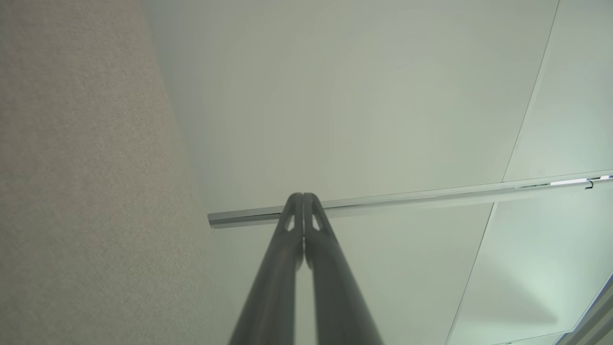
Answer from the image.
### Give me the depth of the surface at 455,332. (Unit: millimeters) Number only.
1148

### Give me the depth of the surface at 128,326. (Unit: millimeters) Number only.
196

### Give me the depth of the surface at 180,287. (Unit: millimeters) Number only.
289

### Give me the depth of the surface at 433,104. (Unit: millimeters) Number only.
667

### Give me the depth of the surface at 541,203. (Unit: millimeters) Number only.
842

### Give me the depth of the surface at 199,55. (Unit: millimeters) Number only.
559

